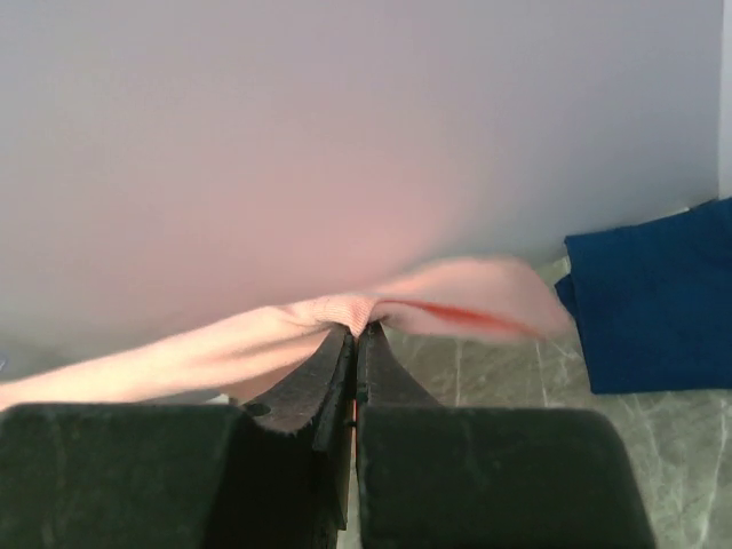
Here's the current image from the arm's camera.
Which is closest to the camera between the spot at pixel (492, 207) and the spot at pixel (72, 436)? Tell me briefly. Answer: Going with the spot at pixel (72, 436).
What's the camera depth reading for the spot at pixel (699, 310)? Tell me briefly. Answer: 48.7cm, roughly.
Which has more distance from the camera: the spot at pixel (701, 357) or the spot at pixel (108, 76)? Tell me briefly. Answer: The spot at pixel (701, 357).
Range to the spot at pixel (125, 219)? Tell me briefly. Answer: About 52.0cm from the camera.
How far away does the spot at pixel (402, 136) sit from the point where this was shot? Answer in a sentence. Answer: The camera is 46.8cm from the spot at pixel (402, 136).
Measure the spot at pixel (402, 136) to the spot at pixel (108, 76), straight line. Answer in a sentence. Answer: I get 27.6cm.
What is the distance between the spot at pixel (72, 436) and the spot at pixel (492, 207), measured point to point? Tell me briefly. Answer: Roughly 56.2cm in a straight line.
